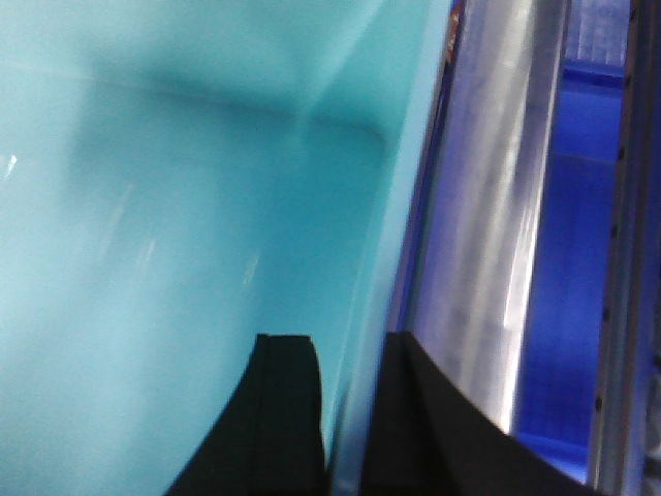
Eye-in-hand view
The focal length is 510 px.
the surface at [294, 423] depth value: 83 millimetres
the surface at [486, 65]–the steel rail at [485, 227] distance: 75 millimetres
viewer distance to the surface at [486, 65]: 229 millimetres
the steel rail at [485, 227] depth from viewpoint: 209 millimetres
camera range to the surface at [520, 290]: 200 millimetres
farther of the surface at [470, 197] and the surface at [408, 196]: the surface at [470, 197]
